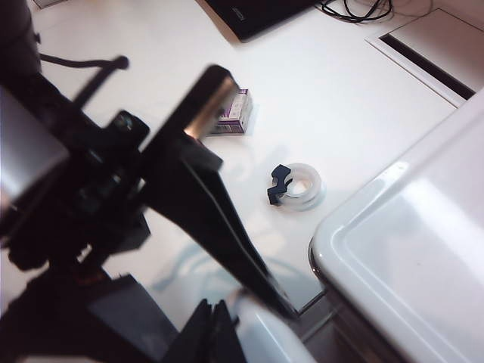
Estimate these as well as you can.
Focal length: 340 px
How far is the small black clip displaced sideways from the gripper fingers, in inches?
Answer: 1.6 inches to the right, roughly.
